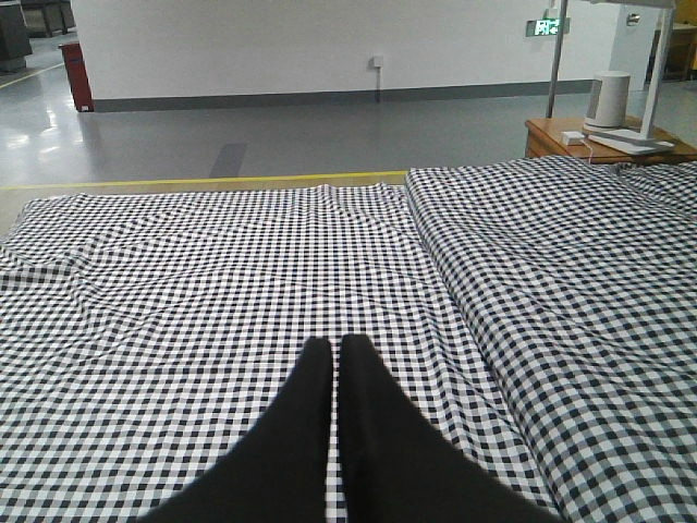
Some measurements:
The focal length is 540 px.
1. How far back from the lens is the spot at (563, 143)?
Somewhere near 70.5 inches.
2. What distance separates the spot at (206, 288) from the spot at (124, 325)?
My estimate is 6.4 inches.
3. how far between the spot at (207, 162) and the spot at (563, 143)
~90.9 inches
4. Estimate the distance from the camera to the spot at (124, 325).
Roughly 36.8 inches.
